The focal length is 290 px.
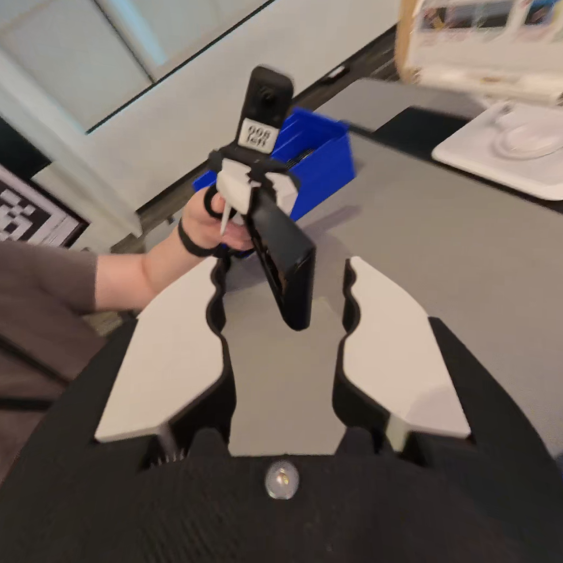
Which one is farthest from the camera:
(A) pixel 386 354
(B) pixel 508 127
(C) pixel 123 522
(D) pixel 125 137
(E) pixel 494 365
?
(D) pixel 125 137

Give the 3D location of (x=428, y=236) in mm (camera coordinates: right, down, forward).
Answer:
(208, -64, 409)

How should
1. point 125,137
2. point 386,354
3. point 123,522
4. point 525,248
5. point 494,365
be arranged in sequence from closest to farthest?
point 123,522
point 386,354
point 494,365
point 525,248
point 125,137

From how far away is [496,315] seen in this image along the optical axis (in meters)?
0.315

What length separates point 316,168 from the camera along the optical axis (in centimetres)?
50.4

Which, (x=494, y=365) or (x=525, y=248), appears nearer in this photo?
(x=494, y=365)

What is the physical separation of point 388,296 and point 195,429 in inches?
2.79

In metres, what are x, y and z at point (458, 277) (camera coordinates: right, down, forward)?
(0.217, -0.006, 0.357)

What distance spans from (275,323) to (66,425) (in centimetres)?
38.4

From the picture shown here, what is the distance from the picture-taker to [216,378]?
2.90 inches

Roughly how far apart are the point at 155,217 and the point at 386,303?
295.4 centimetres

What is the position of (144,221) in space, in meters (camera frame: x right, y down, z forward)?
(-1.289, -0.572, 2.780)

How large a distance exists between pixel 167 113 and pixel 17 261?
8.624ft

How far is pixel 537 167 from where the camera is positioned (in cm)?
38.9

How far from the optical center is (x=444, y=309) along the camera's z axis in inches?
13.51

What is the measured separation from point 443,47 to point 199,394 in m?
0.490

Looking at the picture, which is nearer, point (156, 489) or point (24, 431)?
point (156, 489)

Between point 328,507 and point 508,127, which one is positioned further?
point 508,127

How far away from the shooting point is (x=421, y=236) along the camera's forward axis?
1.362 ft

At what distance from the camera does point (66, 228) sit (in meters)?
0.910

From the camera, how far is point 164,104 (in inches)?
97.89

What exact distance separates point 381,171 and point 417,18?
8.42 inches

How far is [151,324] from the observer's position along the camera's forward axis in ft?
0.296
